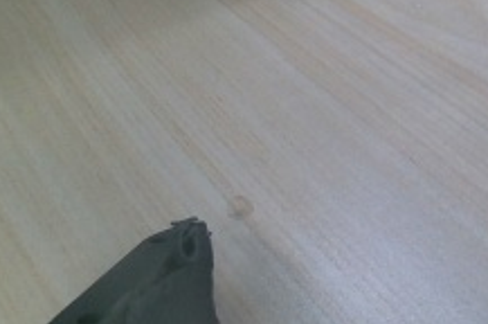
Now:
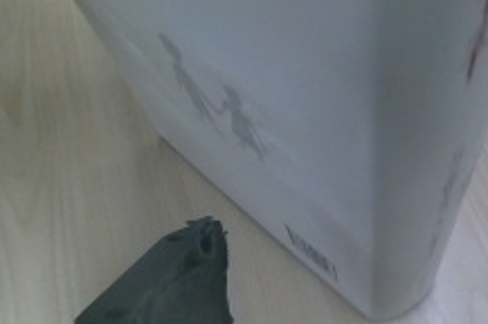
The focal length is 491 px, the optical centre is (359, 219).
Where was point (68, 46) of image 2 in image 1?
out of view
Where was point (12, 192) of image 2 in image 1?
out of view
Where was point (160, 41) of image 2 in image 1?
out of view
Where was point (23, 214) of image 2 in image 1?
out of view
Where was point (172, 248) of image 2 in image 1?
on the gripper
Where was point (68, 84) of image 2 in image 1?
out of view
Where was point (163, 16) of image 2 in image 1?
out of view
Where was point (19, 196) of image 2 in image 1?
out of view
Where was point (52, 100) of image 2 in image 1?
out of view
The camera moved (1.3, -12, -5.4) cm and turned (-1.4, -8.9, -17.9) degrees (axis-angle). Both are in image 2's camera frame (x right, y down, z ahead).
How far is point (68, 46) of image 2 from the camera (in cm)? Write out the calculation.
Same point in image 1: out of view, so can't triangulate
Estimated depth ~ 28.4 cm
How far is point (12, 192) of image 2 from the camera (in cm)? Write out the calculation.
Same point in image 1: out of view, so can't triangulate
Estimated depth ~ 23.9 cm
